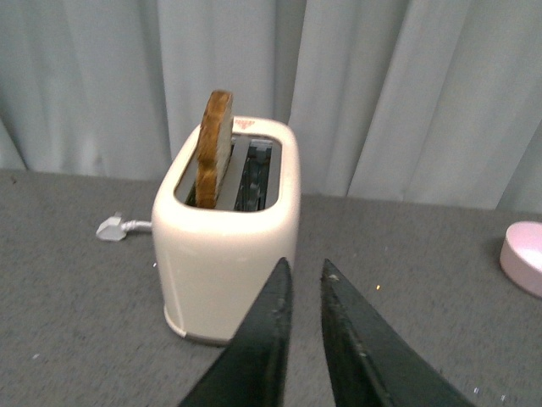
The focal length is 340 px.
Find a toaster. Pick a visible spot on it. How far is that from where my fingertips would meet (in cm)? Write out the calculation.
Where the fingertips would meet: pixel (304, 270), depth ≈ 10.2 cm
Toaster: pixel (218, 253), depth ≈ 27.0 cm
Ahead = object depth - fingertip depth = 27.0 - 10.2 = 16.8 cm
Right of the fingertips ≈ -5.1 cm
Down from the fingertips ≈ 1.8 cm
Distance = sqrt(ahead^2 + right^2 + down^2) = sqrt(16.8^2 + (-5.1)^2 + 1.8^2) = 17.6 cm
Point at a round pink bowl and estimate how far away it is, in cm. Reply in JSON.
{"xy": [517, 262], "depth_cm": 44.0}
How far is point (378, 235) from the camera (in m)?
0.515
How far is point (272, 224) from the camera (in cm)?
26.8
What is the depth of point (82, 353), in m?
0.335
